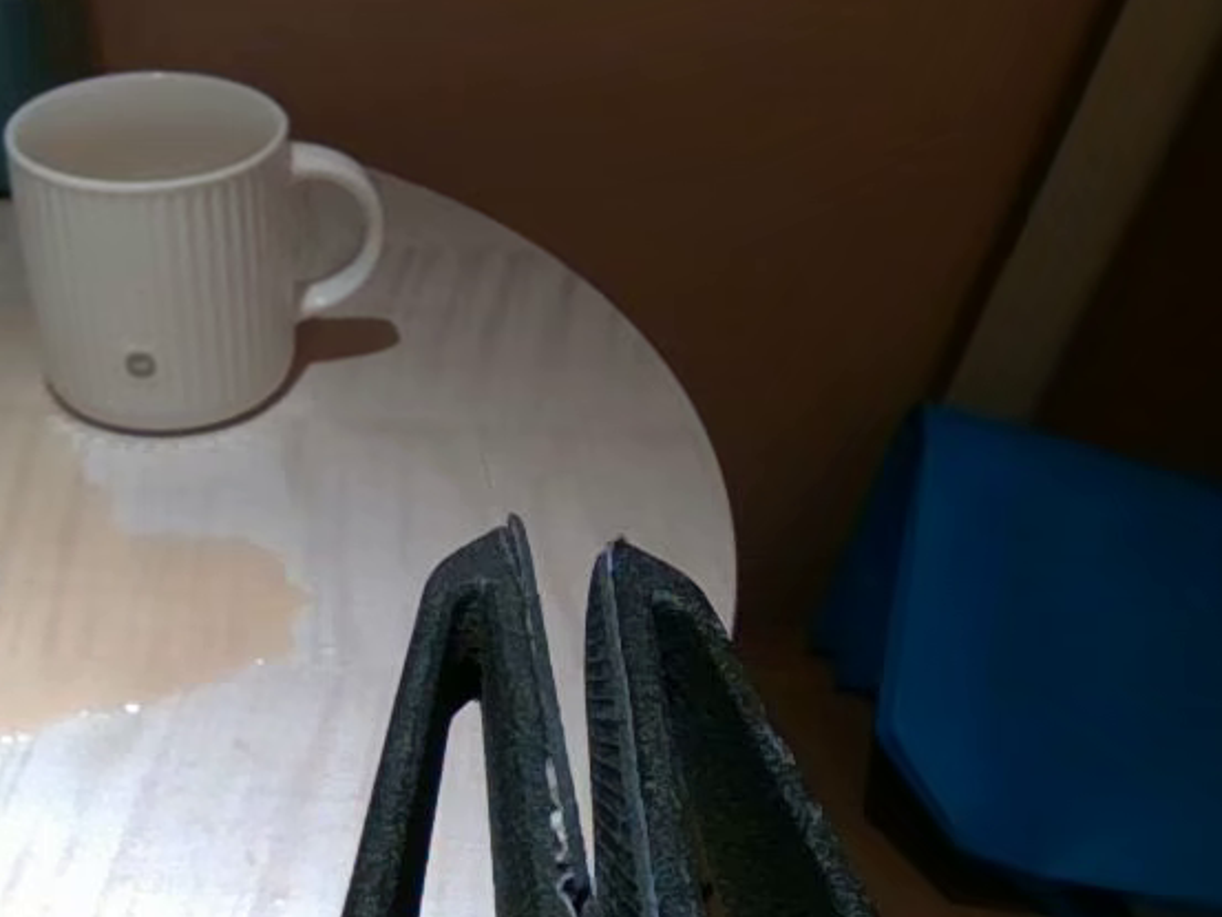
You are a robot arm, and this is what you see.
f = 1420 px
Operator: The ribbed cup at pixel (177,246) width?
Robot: Approximately 13.2 centimeters.
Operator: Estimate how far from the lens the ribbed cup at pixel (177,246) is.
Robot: Close to 46.3 centimeters.
